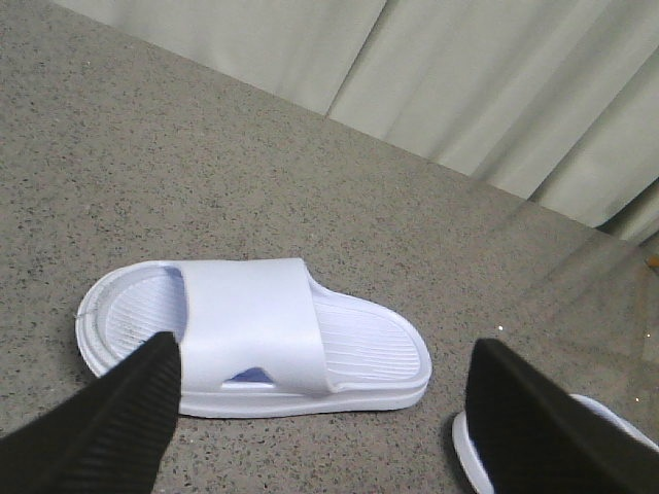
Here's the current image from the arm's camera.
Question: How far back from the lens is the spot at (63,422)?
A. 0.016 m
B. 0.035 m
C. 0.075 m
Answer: C

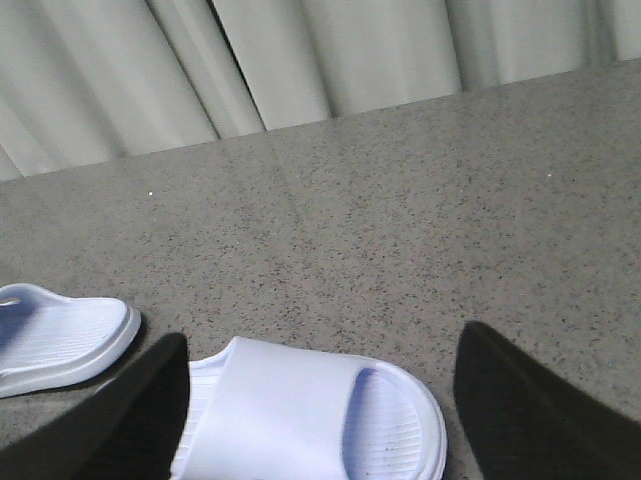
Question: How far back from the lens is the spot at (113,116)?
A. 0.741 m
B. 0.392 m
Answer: A

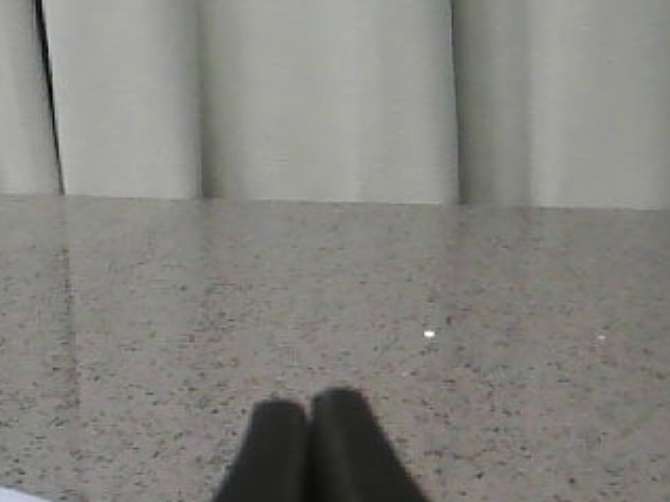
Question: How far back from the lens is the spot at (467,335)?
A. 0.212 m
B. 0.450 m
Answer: B

